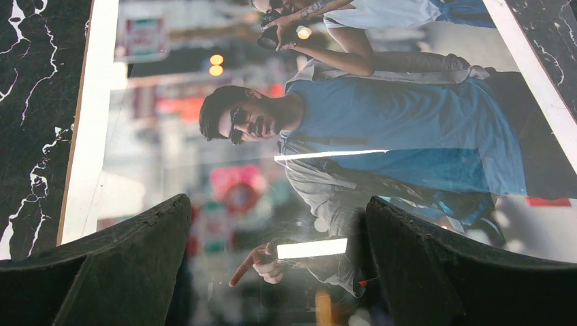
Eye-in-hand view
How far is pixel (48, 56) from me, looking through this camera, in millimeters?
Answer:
Pixel (48, 56) sits about 195 mm away.
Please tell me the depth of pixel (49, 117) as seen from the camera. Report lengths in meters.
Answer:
About 0.177 m from the camera.
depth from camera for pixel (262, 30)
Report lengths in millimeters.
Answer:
Estimated at 204 mm.
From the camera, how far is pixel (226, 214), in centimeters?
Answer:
It's roughly 15.5 cm from the lens.
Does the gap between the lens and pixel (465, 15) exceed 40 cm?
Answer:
nope
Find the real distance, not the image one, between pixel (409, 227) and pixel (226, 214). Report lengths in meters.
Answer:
Around 0.091 m, point to point.
